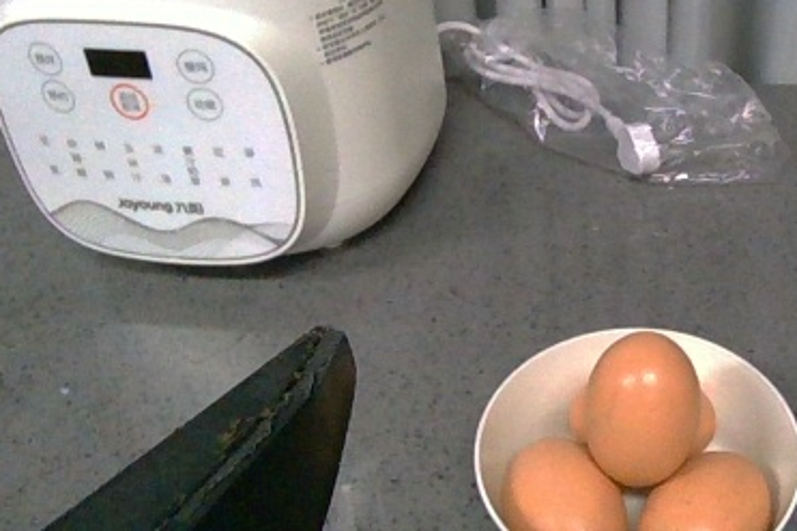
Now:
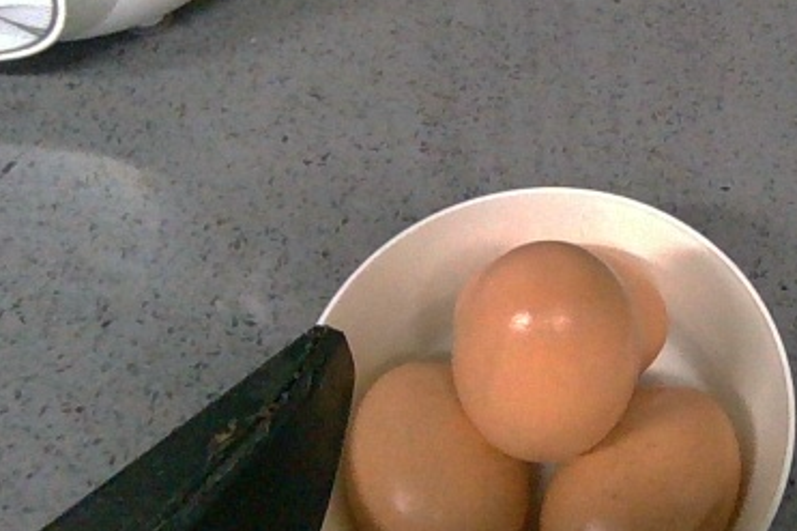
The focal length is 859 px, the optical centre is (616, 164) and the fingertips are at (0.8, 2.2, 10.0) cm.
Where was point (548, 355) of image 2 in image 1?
[645, 402]
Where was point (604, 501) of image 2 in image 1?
[680, 505]
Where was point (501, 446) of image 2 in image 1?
[612, 472]
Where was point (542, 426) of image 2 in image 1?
[639, 453]
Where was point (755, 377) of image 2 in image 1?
[779, 452]
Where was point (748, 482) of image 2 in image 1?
[776, 509]
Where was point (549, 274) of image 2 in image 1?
[646, 351]
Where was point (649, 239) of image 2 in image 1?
[703, 360]
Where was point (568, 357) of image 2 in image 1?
[658, 404]
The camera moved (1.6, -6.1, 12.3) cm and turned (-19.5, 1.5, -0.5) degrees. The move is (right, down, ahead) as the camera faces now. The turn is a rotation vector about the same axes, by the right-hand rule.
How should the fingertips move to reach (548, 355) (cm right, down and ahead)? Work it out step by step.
In image 1: (645, 402)
Lens distortion: small
Corrected for the turn = (645, 402) rotated by (19.5, -1.5, 0.5) degrees = (621, 104)
Disparity in y = 104 - 355 = -251 px
Pixels from centre = 104 - 164 = -60 px
Depth = (focal length * move down - pixels from centre * move ahead) / disparity = (859 * (-6.1) - (-60) * 12.3) / (-251) = (-5239.9 - (-738)) / (-251) = -4501.9 / (-251) = 17.9 cm
Right of the camera = (x - centre x) * depth / focal length = (548 - 616) * 17.9 / 859 = -1.4 cm
Down from the camera = (y - centre y) * depth / focal length = (355 - 164) * 17.9 / 859 = 4.0 cm
Offset = (right, down, depth) - fingertips = (-1.4, 4.0, 17.9) - (0.8, 2.2, 10.0) = (-2.2, 1.8, 7.9) cm
Would closing now pinch that exact spot? no
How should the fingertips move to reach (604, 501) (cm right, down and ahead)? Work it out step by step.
In image 1: (680, 505)
Lens distortion: small
Corrected for the turn = (680, 505) rotated by (19.5, -1.5, 0.5) degrees = (652, 196)
Disparity in y = 196 - 501 = -305 px
Pixels from centre = 196 - 164 = 32 px
Depth = (focal length * move down - pixels from centre * move ahead) / disparity = (859 * (-6.1) - 32 * 12.3) / (-305) = (-5239.9 - 393.6) / (-305) = -5633.5 / (-305) = 18.5 cm
Right of the camera = (x - centre x) * depth / focal length = (604 - 616) * 18.5 / 859 = -0.3 cm
Down from the camera = (y - centre y) * depth / focal length = (501 - 164) * 18.5 / 859 = 7.3 cm
Offset = (right, down, depth) - fingertips = (-0.3, 7.3, 18.5) - (0.8, 2.2, 10.0) = (-1.1, 5.1, 8.5) cm
Would closing now pinch that exact spot? no
